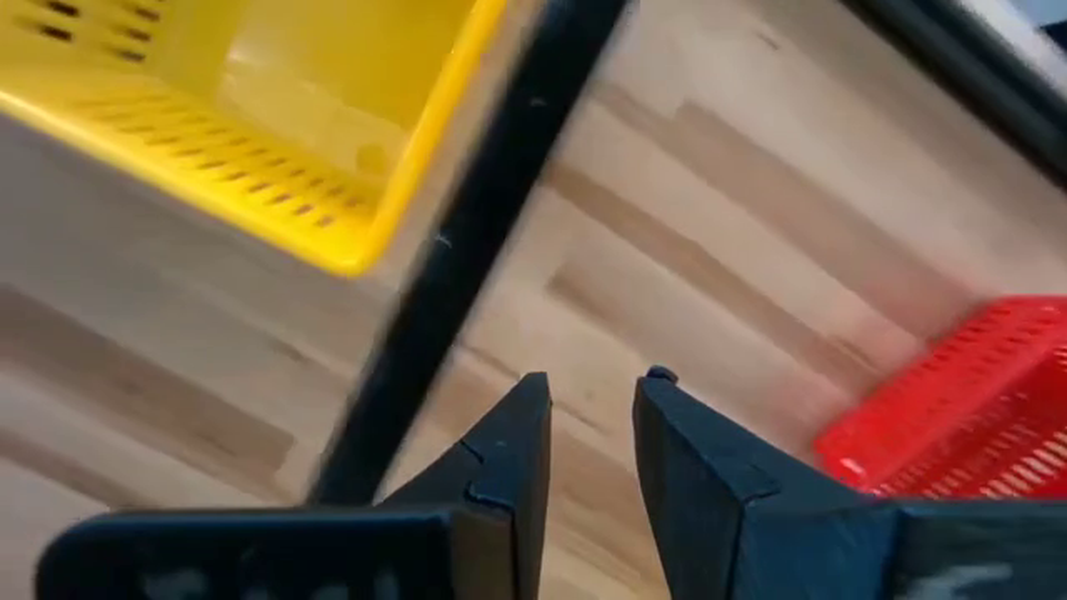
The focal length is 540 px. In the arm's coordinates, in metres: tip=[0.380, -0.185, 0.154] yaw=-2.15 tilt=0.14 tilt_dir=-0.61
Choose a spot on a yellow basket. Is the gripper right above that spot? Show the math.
Yellow basket: at (269, 105)
Going straight down, the gripper lands at: (566, 266)
Error right in the picture: about -0.135 m
Error up in the picture: about 0.074 m
Picture right, in the arm's axes = (cos(yaw), sin(yaw)) = (cos(-2.15), sin(-2.15)) = (-0.547, -0.837)
Picture up, in the arm's axes = (-sin(yaw), cos(yaw)) = (0.837, -0.547)
Move = error right * picture right + error up * picture up = -0.135 * (-0.547, -0.837) + 0.074 * (0.837, -0.547) = (0.136, 0.073) m
Target = tip + move = (0.380, -0.185) + (0.136, 0.073) = (0.516, -0.112) m
Distance to move = sqrt(0.136^2 + 0.073^2) = 0.154 m
Lined up (within 0.02 m)? 0.154 >= 0.02, so no
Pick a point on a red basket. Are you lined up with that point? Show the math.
Red basket: at (976, 444)
Going straight down, the gripper lands at: (566, 266)
Error right in the picture: about 0.232 m
Error up in the picture: about -0.103 m
Picture right, in the arm's axes = (cos(yaw), sin(yaw)) = (cos(-2.15), sin(-2.15)) = (-0.547, -0.837)
Picture up, in the arm's axes = (-sin(yaw), cos(yaw)) = (0.837, -0.547)
Move = error right * picture right + error up * picture up = 0.232 * (-0.547, -0.837) + (-0.103) * (0.837, -0.547) = (-0.213, -0.138) m
Target = tip + move = (0.380, -0.185) + (-0.213, -0.138) = (0.167, -0.323) m
Distance to move = sqrt((-0.213)^2 + (-0.138)^2) = 0.254 m
Lined up (within 0.02 m)? 0.254 >= 0.02, so no
